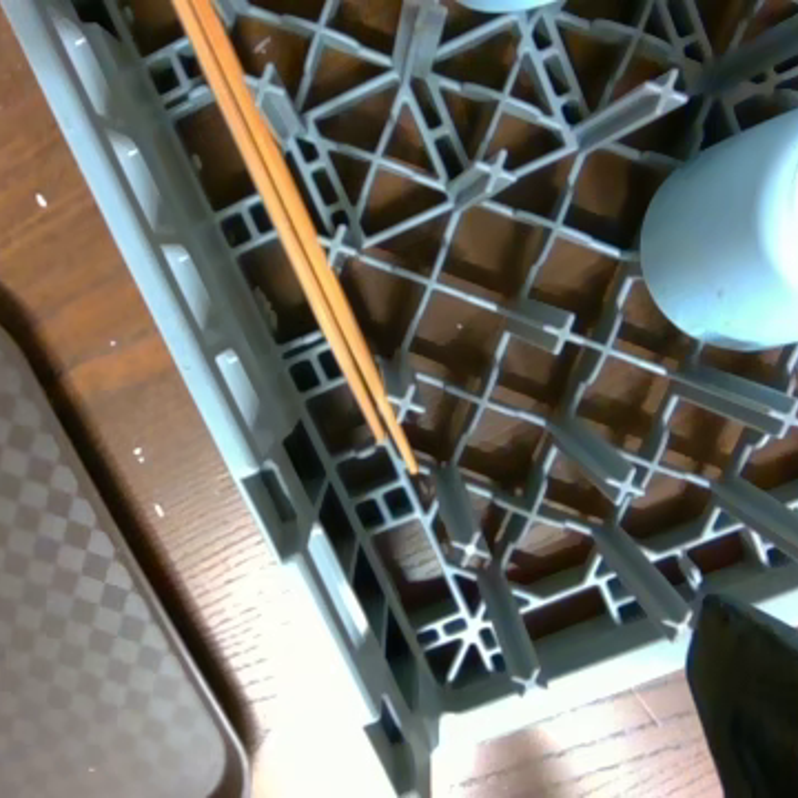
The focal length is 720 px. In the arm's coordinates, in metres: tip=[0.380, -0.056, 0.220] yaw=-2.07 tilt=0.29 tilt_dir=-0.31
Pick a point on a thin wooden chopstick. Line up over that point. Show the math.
Thin wooden chopstick: at (357, 380)
Going straight down, the gripper lands at: (355, 407)
Error right in the image ≈ 0.002 m
Error up in the image ≈ 0.011 m
Image right, in the arm's axes = (cos(yaw), sin(yaw)) = (cos(-2.07), sin(-2.07)) = (-0.479, -0.878)
Image up, in the arm's axes = (-sin(yaw), cos(yaw)) = (0.878, -0.479)
Move = error right * image right + error up * image up = 0.002 * (-0.479, -0.878) + 0.011 * (0.878, -0.479) = (0.009, -0.007) m
New position = tip + move = (0.380, -0.056) + (0.009, -0.007) = (0.389, -0.063) m
Length of the move = sqrt(0.009^2 + (-0.007)^2) = 0.011 m
Lined up to begin with (within 0.02 m)? 0.011 < 0.02, so yes
